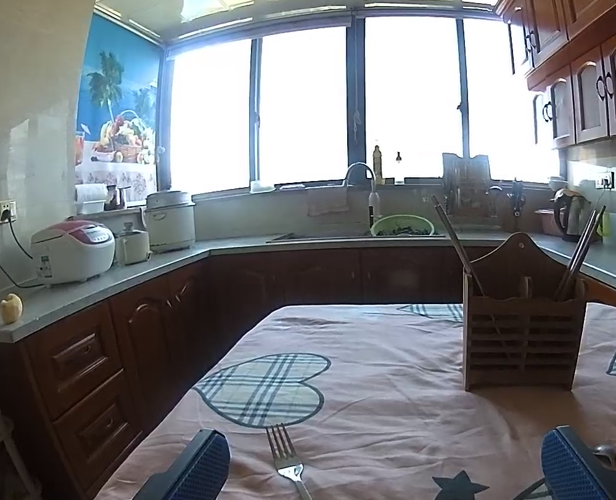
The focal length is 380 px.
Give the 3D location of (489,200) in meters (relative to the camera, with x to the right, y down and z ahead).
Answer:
(0.889, -0.273, 1.804)

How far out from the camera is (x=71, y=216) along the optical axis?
4.804 ft

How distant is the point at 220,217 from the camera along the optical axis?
2.240 meters

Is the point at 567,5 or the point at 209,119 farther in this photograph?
the point at 209,119

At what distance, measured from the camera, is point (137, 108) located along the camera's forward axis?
1.961 m

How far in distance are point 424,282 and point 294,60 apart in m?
1.588

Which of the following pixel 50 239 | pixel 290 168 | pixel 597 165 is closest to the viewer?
pixel 50 239

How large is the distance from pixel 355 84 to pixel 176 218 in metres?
1.213

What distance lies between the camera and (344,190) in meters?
2.042

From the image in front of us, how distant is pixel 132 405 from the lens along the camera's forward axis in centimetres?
99.7

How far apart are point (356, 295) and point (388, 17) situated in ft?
5.502

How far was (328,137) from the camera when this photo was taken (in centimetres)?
218.5

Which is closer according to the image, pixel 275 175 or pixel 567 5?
pixel 567 5

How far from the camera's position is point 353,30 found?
205.4 cm

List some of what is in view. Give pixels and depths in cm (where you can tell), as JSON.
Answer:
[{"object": "rice cooker", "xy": [73, 251], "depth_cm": 109.3}, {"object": "pink tablecloth", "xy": [411, 393]}, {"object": "wooden utensil holder", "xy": [523, 325]}]

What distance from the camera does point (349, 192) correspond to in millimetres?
2036

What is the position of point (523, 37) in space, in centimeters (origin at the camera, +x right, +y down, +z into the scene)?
(115.0, -130.9, 178.8)

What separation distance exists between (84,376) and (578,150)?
229.8 centimetres
